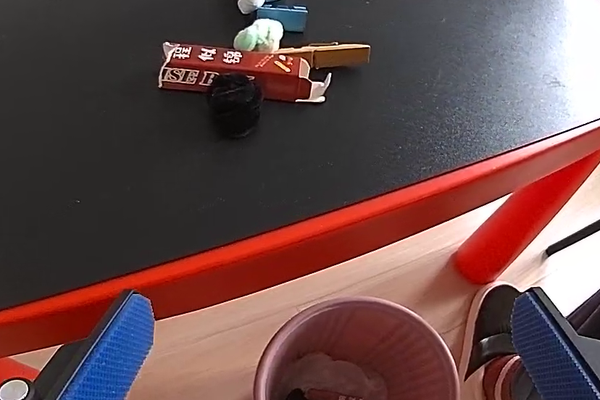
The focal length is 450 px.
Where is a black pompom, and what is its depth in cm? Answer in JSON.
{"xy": [232, 97], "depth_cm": 21.1}
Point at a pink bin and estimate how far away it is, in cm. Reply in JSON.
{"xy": [377, 335], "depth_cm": 50.3}
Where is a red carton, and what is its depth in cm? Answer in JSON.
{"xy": [188, 67], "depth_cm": 22.3}
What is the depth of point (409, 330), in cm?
46.2
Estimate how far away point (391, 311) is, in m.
0.453
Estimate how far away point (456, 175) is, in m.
0.230
